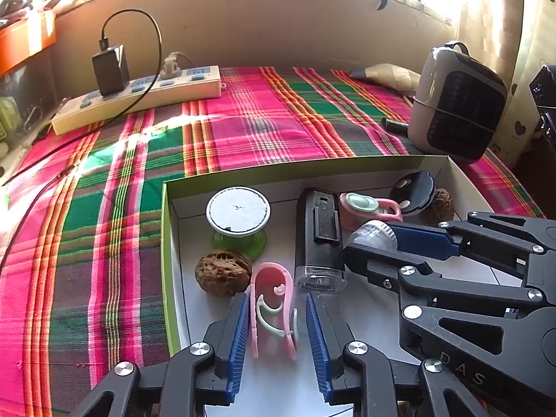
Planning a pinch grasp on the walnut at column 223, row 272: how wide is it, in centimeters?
3.0 cm
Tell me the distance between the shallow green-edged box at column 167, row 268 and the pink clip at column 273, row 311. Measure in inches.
2.2 in
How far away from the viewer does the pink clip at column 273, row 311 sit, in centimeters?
12.1 cm
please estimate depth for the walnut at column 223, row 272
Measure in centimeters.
12.0 cm
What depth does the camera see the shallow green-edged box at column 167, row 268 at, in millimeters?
114 mm
